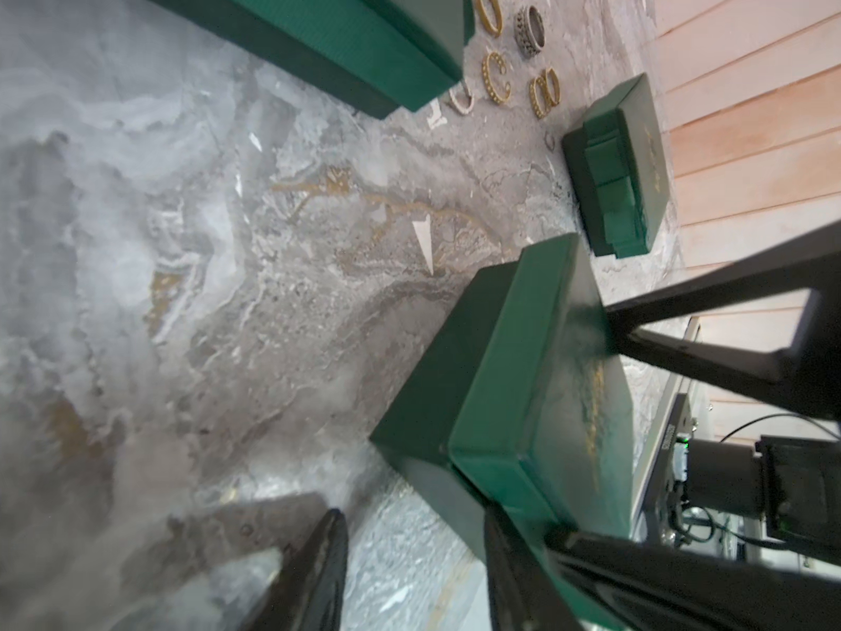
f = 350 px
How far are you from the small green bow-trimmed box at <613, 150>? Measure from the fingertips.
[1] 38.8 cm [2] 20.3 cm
2
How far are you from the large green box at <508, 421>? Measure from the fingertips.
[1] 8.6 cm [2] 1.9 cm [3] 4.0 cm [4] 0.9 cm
3
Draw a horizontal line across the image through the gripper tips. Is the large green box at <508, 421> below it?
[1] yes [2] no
2
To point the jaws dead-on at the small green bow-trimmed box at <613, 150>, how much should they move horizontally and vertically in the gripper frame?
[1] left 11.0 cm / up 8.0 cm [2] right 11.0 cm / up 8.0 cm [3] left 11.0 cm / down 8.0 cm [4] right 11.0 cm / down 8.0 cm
2
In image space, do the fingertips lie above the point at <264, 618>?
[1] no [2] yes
2
